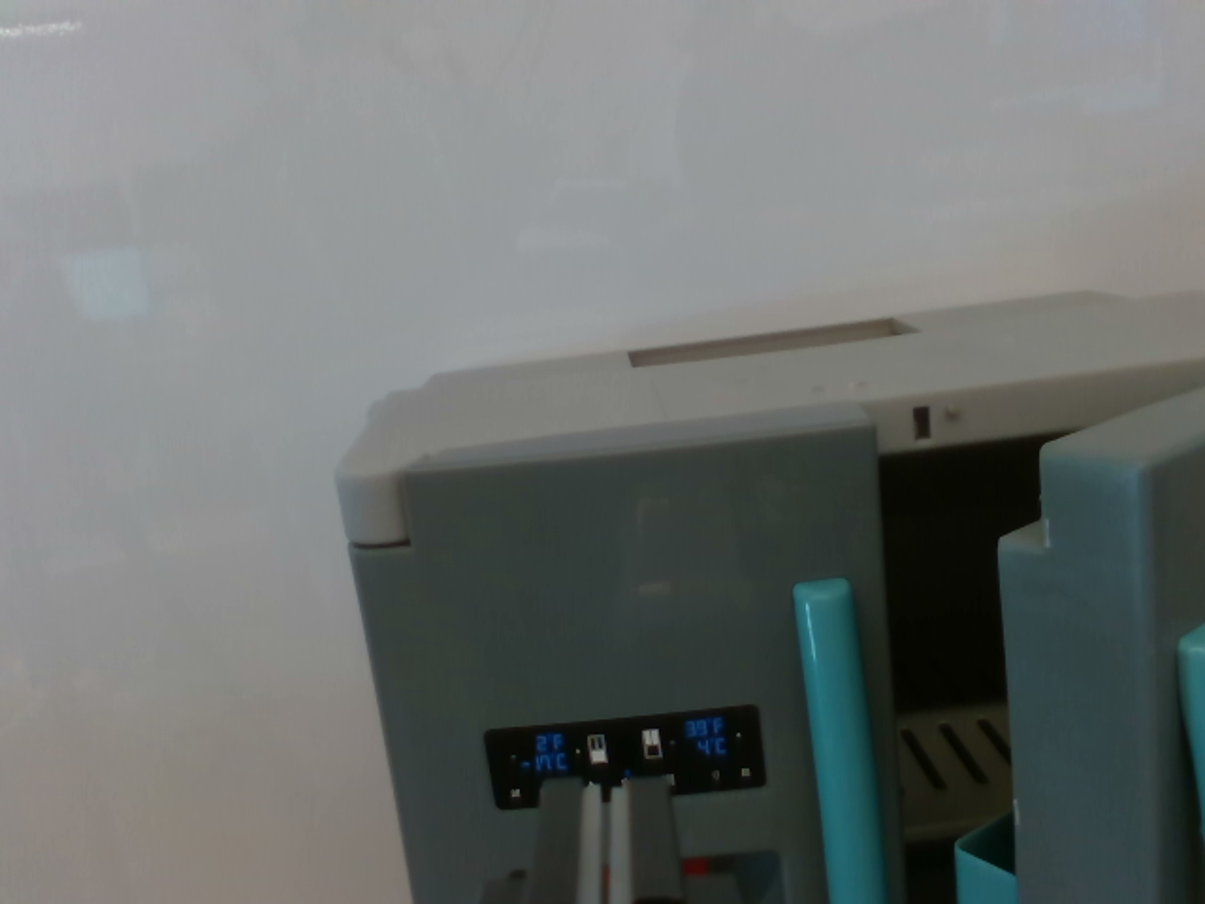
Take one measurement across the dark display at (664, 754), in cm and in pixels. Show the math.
Actual size ≈ 8.9 cm
Endpoints: (491, 771), (760, 745)
Size in pixels = √((760 − 491)² + (771 − 745)²) = 270 px
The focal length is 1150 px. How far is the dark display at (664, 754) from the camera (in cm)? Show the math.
Distance = focal length × actual size ÷ size in pixels = 1150 × 8.9 ÷ 270 = 37.9 cm
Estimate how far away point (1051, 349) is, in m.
0.439
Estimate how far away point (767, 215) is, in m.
0.594
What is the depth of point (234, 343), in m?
0.584
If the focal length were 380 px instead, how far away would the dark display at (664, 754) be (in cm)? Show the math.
Distance = focal length × actual size ÷ size in pixels = 380 × 8.9 ÷ 270 = 12.5 cm
